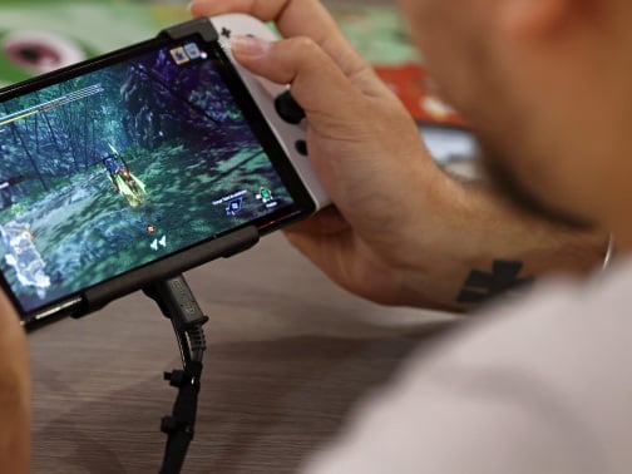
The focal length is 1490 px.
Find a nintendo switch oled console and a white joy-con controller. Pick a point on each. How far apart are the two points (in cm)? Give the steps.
Nintendo switch oled console: at (110, 169), depth ≈ 69.6 cm
White joy-con controller: at (273, 102), depth ≈ 74.3 cm
Offset in the image plane ≈ 8.6 cm
Depth offset = 74.3 − 69.6 = 4.7 cm
Total distance = √(offset in the image plane² + depth offset²) = √(8.6² + 4.7²) = 9.8 cm
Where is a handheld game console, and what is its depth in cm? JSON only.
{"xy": [256, 85], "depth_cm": 74.1}
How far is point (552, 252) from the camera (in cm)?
75.3
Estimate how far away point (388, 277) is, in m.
0.769
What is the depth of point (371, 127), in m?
0.745
